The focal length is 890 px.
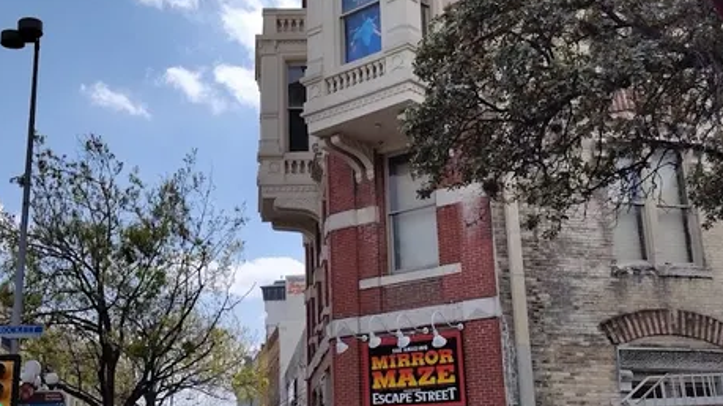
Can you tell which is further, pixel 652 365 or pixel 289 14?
pixel 289 14

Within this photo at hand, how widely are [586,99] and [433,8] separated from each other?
743 cm

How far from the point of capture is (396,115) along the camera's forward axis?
685 inches

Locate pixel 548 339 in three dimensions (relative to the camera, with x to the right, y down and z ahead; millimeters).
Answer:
(3316, 2434, 16472)

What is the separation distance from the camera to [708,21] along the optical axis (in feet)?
34.6

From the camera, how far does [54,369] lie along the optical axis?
88.6 ft

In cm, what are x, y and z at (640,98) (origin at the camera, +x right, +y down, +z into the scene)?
(403, -153, 1350)

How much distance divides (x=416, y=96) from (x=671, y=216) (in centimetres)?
568

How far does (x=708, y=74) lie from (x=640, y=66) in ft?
3.95

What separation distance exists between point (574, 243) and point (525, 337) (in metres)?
2.25

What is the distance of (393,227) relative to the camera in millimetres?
18534

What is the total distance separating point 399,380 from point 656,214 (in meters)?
5.91

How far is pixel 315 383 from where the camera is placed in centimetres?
2508

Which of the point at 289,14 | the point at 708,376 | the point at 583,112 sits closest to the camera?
the point at 583,112

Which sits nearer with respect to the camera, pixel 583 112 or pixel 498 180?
pixel 583 112

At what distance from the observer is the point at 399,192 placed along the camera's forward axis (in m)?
18.6

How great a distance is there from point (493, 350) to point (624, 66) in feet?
22.5

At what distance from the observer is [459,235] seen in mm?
17185

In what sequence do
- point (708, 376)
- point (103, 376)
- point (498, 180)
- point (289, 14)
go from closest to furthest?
point (498, 180) < point (708, 376) < point (103, 376) < point (289, 14)

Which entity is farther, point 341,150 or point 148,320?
point 148,320

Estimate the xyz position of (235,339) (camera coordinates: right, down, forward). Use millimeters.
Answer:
(-5640, 6099, 39485)

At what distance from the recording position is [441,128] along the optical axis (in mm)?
12619

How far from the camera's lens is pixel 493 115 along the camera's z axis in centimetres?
1442
